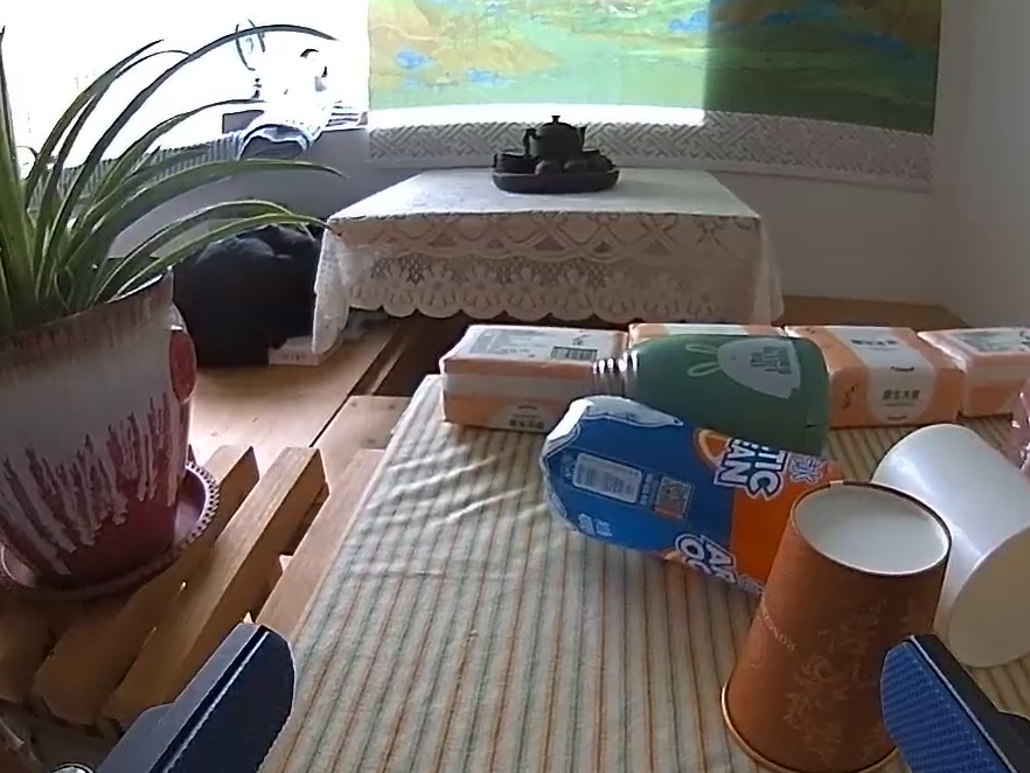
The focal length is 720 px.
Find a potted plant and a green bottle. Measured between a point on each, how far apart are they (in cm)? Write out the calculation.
Potted plant: pixel (16, 389), depth ≈ 22.9 cm
Green bottle: pixel (763, 389), depth ≈ 35.5 cm
Difference in the image plane ≈ 32.6 cm
Depth difference = 35.5 - 22.9 = 12.6 cm
Total distance = sqrt(difference in the image plane^2 + depth difference^2) = sqrt(32.6^2 + 12.6^2) = 35.0 cm
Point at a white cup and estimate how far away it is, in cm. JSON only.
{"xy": [1016, 579], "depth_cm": 23.3}
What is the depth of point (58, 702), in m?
0.248
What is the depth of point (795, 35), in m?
1.529
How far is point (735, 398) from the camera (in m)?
0.353
